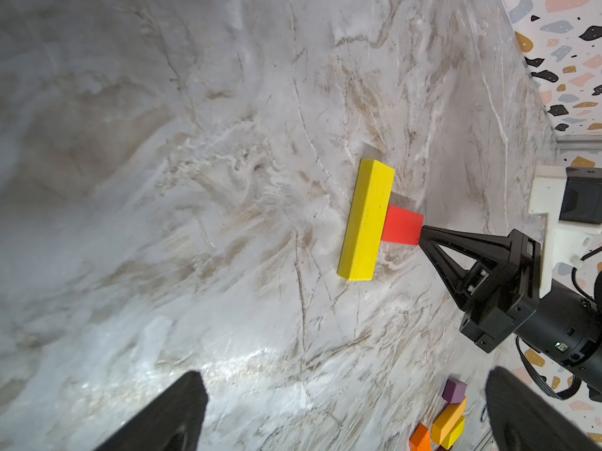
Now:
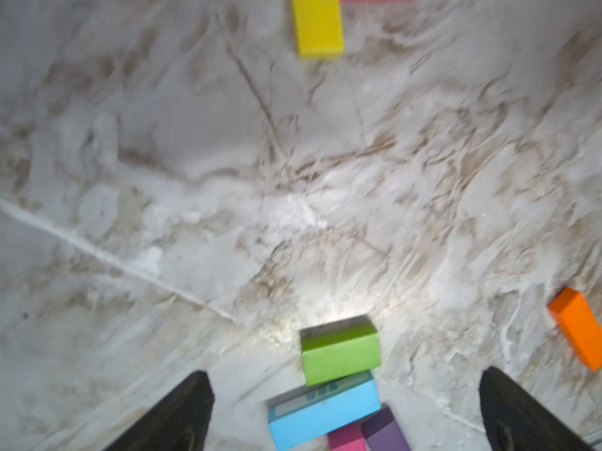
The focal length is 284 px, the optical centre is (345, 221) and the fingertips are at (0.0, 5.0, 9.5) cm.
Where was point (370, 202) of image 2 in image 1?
[344, 382]
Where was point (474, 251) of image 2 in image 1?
[387, 408]
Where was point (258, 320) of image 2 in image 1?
out of view
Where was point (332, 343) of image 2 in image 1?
out of view
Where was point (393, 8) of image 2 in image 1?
[393, 246]
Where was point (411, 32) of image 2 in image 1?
[397, 261]
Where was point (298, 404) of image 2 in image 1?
out of view
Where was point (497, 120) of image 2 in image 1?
[418, 318]
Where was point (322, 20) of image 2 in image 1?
[366, 262]
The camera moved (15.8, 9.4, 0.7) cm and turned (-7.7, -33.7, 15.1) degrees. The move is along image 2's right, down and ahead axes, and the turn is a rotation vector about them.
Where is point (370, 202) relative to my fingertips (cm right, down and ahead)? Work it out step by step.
Match in image 1: (344, 382)
Lens distortion: small
Corrected for the turn = (344, 382) rotated by (7.7, 33.7, -15.1) degrees = (573, 335)
Parallax in x = 573 - 370 = 203 px
Pixels from centre = 573 - 345 = 228 px
Depth = (focal length * move right - pixels from centre * move ahead) / parallax = (284 * 15.8 - 228 * 0.7) / 203 = (4487.2 - 159.6) / 203 = 4327.6 / 203 = 21.3 cm
Right of the camera = (x - centre x) * depth / focal length = (370 - 345) * 21.3 / 284 = 1.9 cm
Down from the camera = (y - centre y) * depth / focal length = (202 - 221) * 21.3 / 284 = -1.4 cm
From the fingertips = (right, down, depth) - fingertips = (1.9, -1.4, 21.3) - (0.0, 5.0, 9.5) = (1.9, -6.4, 11.8) cm
Between the fingers? no
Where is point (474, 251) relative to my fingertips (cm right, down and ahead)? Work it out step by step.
Match in image 1: (387, 408)
Lens distortion: small
Corrected for the turn = (387, 408) rotated by (7.7, 33.7, -15.1) degrees = (651, 368)
Parallax in x = 651 - 474 = 177 px
Pixels from centre = 651 - 345 = 306 px
Depth = (focal length * move right - pixels from centre * move ahead) / parallax = (284 * 15.8 - 306 * 0.7) / 177 = (4487.2 - 214.2) / 177 = 4273 / 177 = 24.1 cm
Right of the camera: about 11.0 cm
Down from the camera: about 2.4 cm
From the fingertips = (right, down, depth) - fingertips = (11.0, 2.4, 24.1) - (0.0, 5.0, 9.5) = (11.0, -2.6, 14.6) cm
Between the fingers? no
